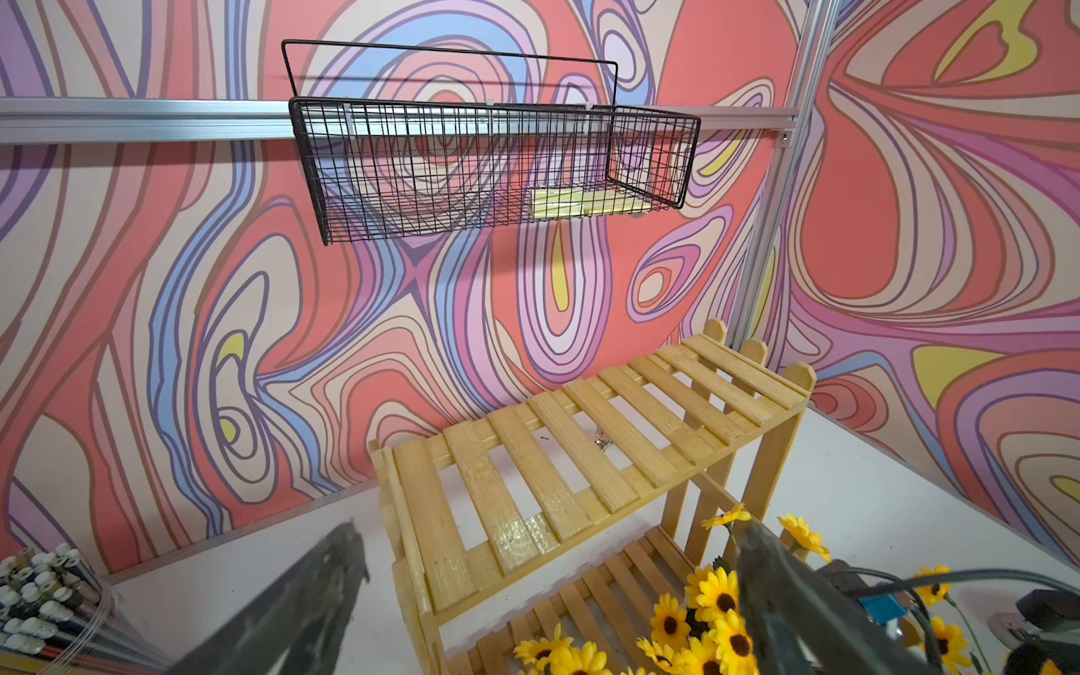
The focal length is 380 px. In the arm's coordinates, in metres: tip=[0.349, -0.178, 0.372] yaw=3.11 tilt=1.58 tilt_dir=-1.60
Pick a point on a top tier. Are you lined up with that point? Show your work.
Top tier: pixel (463, 577)
Where the gripper would land if lowered straight down: below the picture
Error right in the picture ≈ -0.034 m
Error up in the picture ≈ 0.041 m
Picture right, in the arm's axes = (cos(yaw), sin(yaw)) = (cos(3.11), sin(3.11)) = (-1.000, 0.032)
Picture up, in the arm's axes = (-sin(yaw), cos(yaw)) = (-0.032, -1.000)
Move = error right * picture right + error up * picture up = -0.034 * (-1.000, 0.032) + 0.041 * (-0.032, -1.000) = (0.033, -0.042) m
Target = tip + move = (0.349, -0.178) + (0.033, -0.042) = (0.382, -0.220) m
Distance to move = sqrt(0.033^2 + (-0.042)^2) = 0.053 m
Lined up (within 0.02 m)? 0.053 >= 0.02, so no
